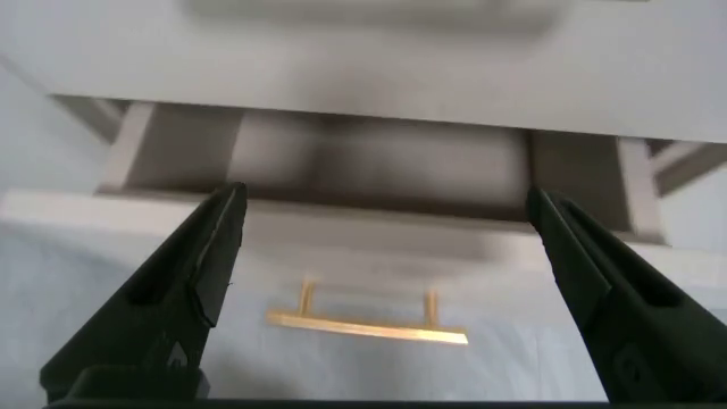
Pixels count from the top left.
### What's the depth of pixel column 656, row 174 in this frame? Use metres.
Roughly 0.267 m from the viewpoint.

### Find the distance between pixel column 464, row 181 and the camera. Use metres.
0.361 m.

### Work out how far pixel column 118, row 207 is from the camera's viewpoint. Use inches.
Pixel column 118, row 207 sits about 8.4 in away.

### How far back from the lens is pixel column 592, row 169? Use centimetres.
Depth: 28.0 cm.

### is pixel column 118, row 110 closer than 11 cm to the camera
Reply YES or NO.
NO.

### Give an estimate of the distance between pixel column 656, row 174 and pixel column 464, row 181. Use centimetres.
Best guess: 14.9 cm.

